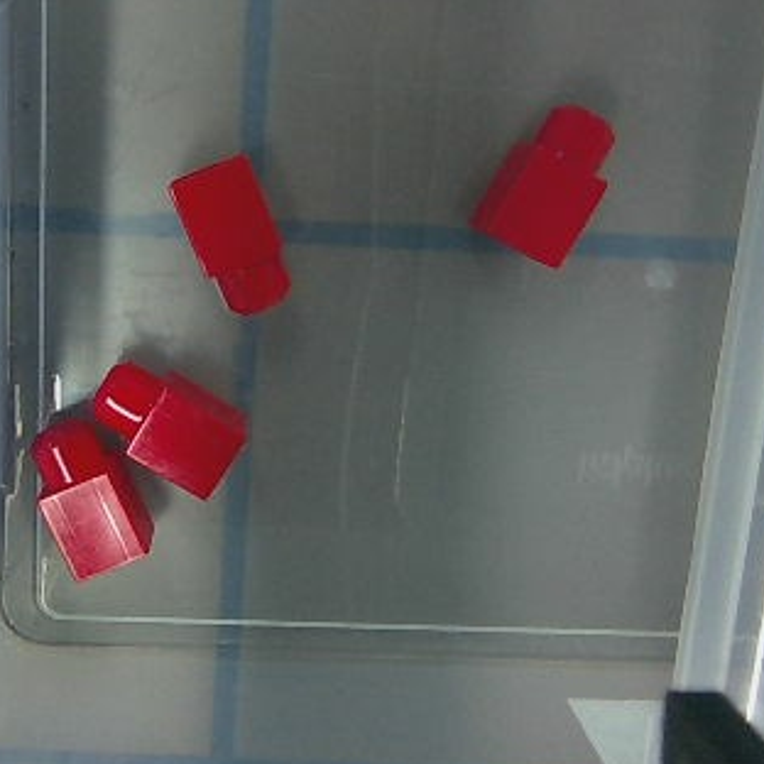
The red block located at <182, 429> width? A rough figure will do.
It measures about 3cm.
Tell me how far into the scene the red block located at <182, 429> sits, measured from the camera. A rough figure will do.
It's 42cm away.
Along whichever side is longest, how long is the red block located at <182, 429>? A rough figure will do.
Best guess, 6cm.
